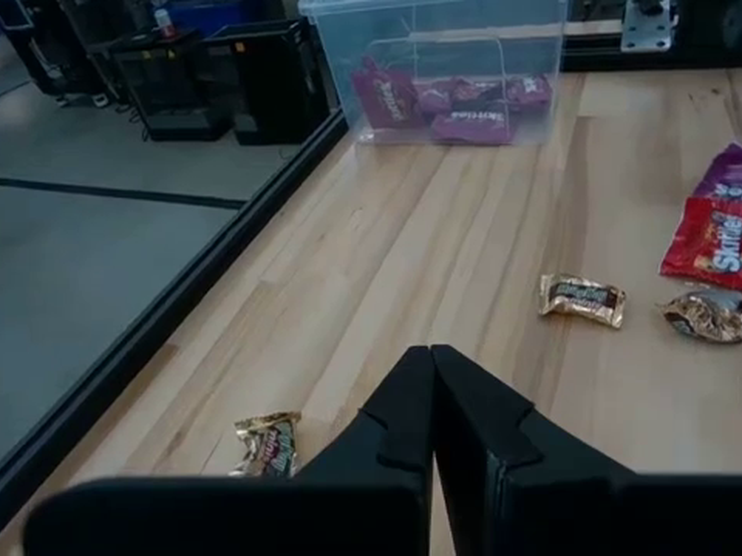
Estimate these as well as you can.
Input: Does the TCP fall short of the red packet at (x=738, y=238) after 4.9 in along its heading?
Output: Yes
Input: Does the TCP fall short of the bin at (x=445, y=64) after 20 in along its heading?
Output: No
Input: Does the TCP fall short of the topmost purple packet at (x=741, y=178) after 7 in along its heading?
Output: Yes
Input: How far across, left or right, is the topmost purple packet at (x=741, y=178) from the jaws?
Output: From here, 25.8 cm right.
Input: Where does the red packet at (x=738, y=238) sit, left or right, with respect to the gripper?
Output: Hmm, right.
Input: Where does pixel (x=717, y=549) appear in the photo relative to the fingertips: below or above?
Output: Pixel (x=717, y=549) appears below the fingertips in the photo.
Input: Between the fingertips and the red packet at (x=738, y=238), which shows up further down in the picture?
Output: In the picture, the fingertips appear further down.
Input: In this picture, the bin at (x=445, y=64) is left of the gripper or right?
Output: Confirmed: right.
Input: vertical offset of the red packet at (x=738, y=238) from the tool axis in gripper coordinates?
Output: You'd move 2.9 cm down.
